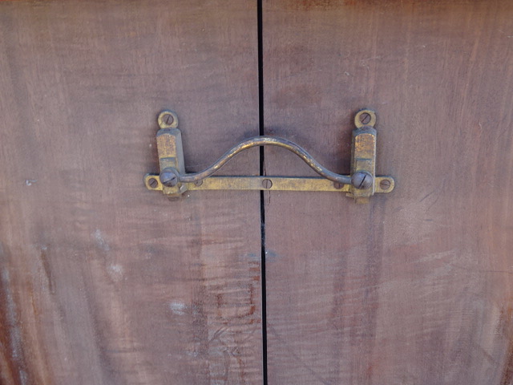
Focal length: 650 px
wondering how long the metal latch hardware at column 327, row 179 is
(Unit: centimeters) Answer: 18
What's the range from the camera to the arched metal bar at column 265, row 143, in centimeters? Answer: 47
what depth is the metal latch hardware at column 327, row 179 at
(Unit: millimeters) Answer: 481
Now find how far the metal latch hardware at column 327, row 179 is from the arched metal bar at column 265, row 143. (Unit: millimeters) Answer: 55
